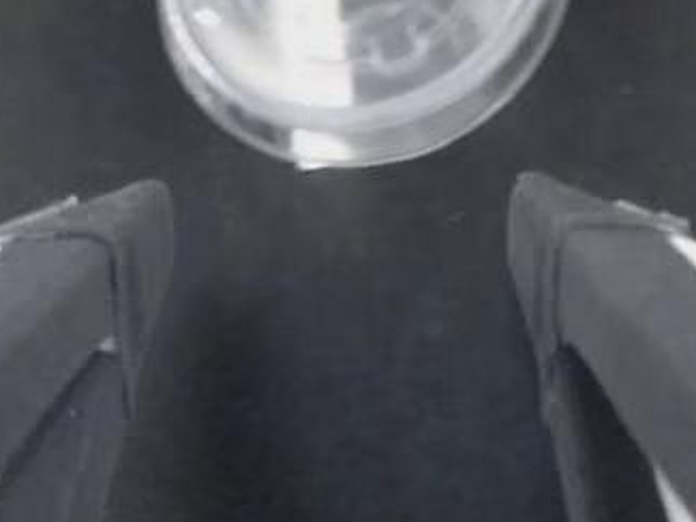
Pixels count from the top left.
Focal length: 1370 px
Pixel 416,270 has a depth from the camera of 17.2 cm.
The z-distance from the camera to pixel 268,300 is 17.3 cm.
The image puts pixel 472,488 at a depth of 16.3 cm.
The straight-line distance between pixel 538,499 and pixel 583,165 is 4.2 cm.
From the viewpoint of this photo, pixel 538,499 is 16.1 cm away.
